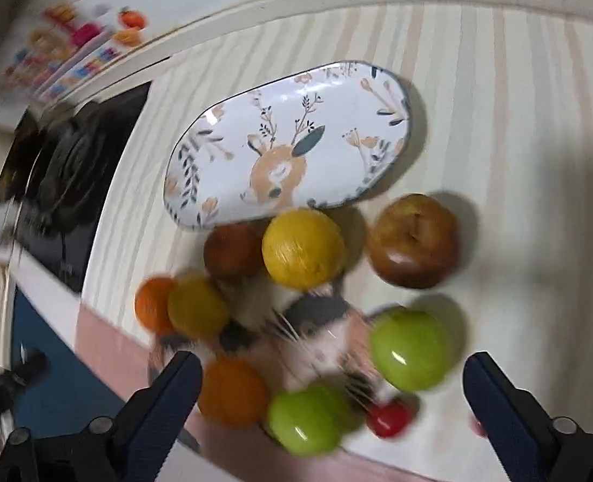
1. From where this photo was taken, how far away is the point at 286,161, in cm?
About 31.7 centimetres.
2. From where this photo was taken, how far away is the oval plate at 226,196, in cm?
About 34.1 centimetres.
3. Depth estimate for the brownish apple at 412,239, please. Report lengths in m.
About 0.196 metres.
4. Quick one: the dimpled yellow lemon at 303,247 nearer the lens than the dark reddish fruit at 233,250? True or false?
True.
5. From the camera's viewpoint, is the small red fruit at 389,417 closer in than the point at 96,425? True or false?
False.
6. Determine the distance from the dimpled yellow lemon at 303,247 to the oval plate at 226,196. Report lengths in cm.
About 14.4 centimetres.
